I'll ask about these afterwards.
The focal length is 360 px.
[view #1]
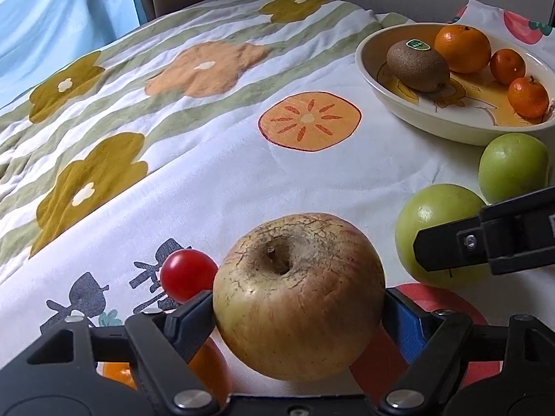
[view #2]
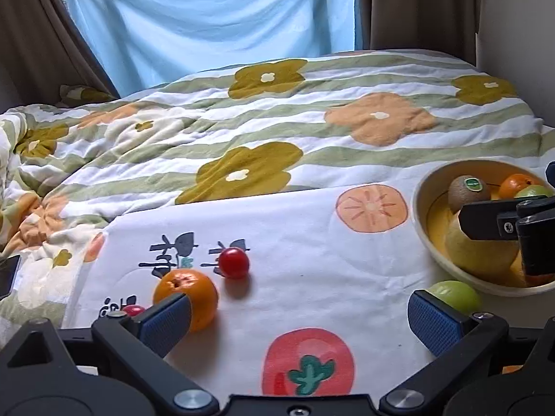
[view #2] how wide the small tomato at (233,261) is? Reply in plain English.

The small tomato at (233,261): about 0.031 m.

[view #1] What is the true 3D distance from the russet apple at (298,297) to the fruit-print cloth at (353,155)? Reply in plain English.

They're about 0.162 m apart.

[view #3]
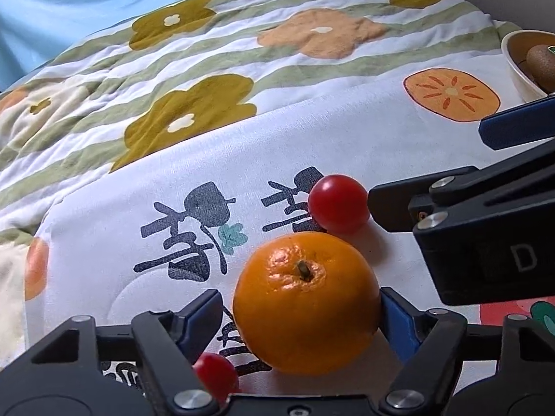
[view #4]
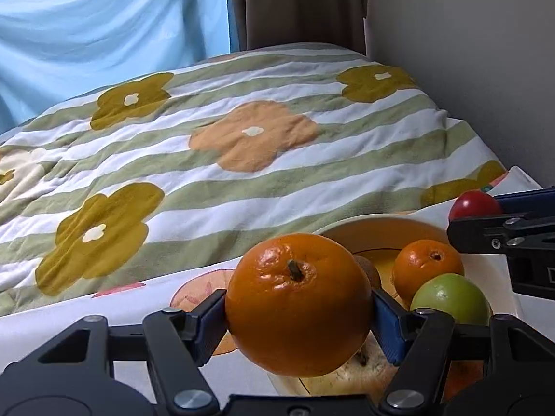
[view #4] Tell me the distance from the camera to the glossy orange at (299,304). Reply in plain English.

0.115 m or so.

